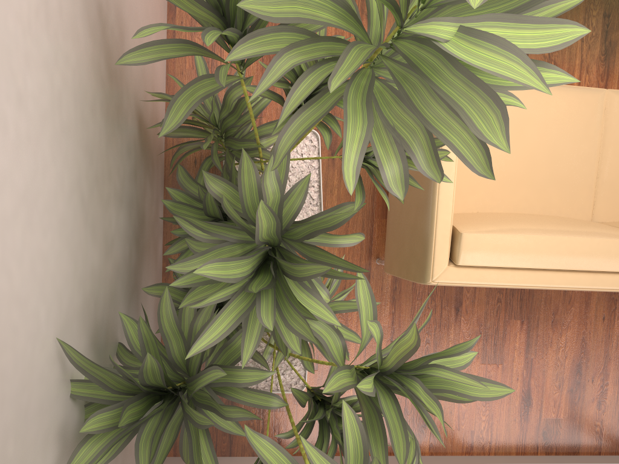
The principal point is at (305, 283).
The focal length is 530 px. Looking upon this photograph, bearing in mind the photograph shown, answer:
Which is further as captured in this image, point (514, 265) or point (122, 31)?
point (514, 265)

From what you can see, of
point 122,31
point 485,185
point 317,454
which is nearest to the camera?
point 317,454

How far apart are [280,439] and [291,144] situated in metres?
1.98

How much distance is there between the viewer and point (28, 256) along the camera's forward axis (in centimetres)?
99

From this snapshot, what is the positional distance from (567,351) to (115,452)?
2450 mm

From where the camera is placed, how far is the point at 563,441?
2950mm

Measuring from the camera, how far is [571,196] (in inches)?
93.6

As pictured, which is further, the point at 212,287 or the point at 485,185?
the point at 485,185

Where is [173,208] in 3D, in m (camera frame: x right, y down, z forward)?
(-0.45, -0.26, 1.83)

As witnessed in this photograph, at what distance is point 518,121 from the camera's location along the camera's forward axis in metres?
2.29

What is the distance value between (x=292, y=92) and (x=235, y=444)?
2.17m

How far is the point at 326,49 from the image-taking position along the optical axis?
1.03m

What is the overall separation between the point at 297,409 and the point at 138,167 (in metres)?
1.46

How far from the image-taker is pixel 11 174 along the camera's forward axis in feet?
2.99

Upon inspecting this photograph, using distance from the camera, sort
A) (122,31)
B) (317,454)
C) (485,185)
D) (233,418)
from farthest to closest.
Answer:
1. (485,185)
2. (122,31)
3. (233,418)
4. (317,454)

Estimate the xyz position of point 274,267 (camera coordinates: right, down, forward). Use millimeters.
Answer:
(-79, -40, 1358)

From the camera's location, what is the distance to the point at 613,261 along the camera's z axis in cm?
198

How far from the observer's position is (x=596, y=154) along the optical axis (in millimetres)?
2371

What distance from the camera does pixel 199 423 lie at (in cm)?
127

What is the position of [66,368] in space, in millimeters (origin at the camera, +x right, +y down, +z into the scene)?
(-552, 197, 1234)

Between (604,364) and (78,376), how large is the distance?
8.97 feet

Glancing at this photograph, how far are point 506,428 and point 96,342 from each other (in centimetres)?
229

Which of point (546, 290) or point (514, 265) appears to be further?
point (546, 290)
